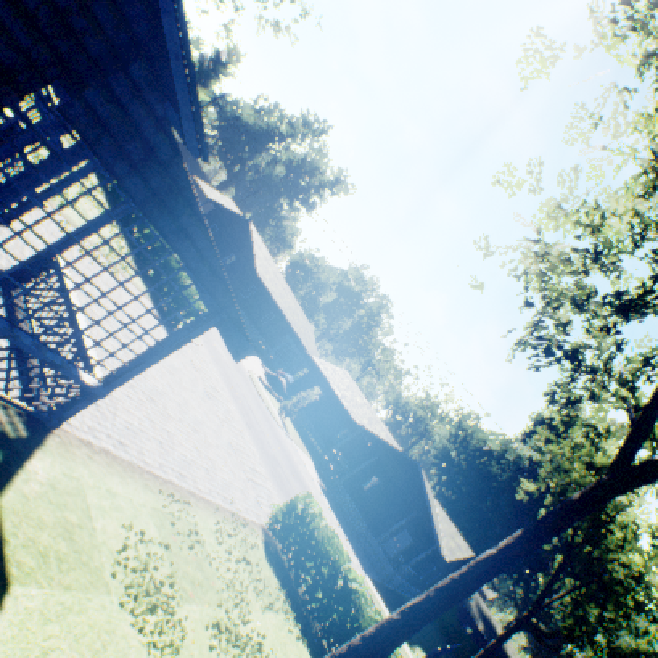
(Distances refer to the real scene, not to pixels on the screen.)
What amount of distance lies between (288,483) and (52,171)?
69.9ft

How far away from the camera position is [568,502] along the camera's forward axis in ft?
37.7

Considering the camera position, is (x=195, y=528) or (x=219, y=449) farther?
(x=219, y=449)

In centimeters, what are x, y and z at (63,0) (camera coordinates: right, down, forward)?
(-248, -306, 483)

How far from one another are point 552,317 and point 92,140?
51.7ft

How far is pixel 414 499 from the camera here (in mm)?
36847

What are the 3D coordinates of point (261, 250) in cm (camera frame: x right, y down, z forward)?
(-682, -798, 5219)

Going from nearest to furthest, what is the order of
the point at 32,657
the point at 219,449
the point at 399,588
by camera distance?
the point at 32,657, the point at 219,449, the point at 399,588

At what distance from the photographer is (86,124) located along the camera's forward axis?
17.0 ft

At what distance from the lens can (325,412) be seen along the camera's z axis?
47.6 meters

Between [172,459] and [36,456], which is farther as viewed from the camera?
[172,459]

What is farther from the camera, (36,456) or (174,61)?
(36,456)

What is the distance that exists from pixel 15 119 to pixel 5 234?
757 centimetres

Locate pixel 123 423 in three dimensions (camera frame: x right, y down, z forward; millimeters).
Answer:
(-4539, 2095, 11436)

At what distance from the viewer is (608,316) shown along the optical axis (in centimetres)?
1260

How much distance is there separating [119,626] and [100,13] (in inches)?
298

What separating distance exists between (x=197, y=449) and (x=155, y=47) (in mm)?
11891

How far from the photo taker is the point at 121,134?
17.8ft

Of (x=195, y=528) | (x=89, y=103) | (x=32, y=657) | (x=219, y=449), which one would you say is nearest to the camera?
(x=89, y=103)

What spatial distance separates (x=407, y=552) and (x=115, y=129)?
40.4 m

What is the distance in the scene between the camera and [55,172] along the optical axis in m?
6.39

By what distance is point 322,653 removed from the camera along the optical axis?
47.7 ft

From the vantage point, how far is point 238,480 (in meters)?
17.4
